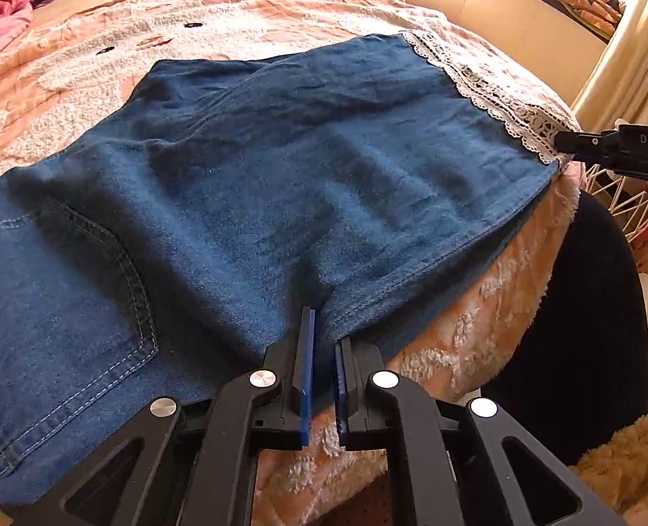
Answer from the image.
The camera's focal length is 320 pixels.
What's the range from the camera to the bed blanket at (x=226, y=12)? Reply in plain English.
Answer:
Roughly 12.8 inches.
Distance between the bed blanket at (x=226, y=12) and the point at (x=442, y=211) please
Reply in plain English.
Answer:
Estimated: 16.2 inches.
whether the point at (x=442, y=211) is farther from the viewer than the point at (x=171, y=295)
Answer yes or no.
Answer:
yes
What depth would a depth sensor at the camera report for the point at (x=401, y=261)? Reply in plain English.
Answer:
Approximately 5.4 inches.
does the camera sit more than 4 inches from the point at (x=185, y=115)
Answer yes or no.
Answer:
yes
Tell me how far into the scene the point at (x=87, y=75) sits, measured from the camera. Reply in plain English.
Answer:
Looks like 8.0 inches.
